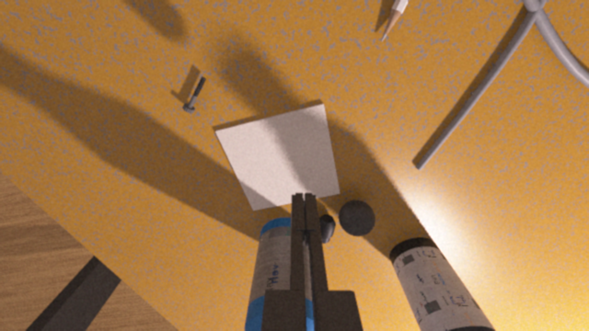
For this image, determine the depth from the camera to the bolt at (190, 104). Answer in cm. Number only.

18.3

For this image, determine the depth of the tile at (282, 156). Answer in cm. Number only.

21.5

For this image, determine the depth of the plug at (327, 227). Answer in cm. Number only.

24.3

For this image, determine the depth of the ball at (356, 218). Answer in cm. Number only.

21.7

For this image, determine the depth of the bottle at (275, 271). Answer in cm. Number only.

20.2

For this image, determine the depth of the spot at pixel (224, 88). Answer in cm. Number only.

18.3

